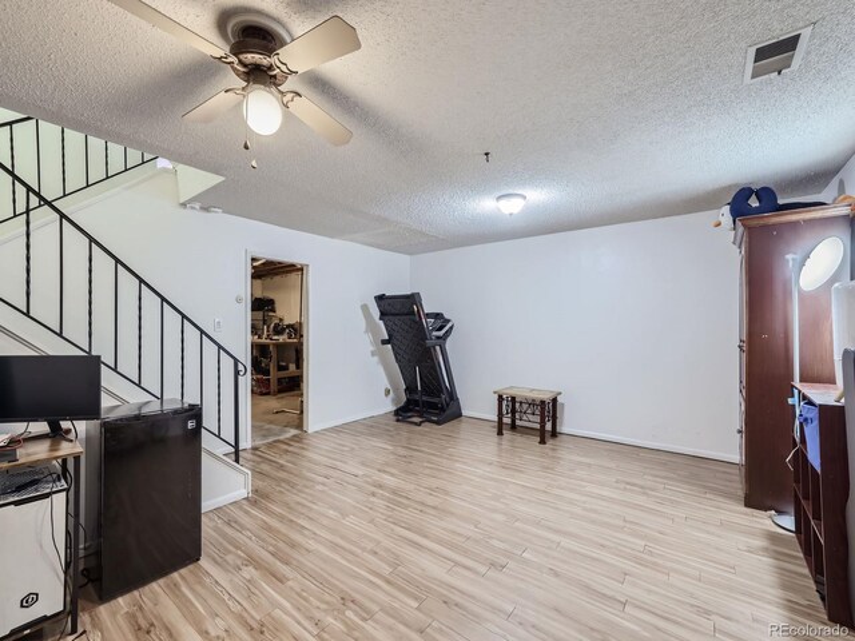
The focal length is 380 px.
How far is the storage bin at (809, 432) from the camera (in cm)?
186.6
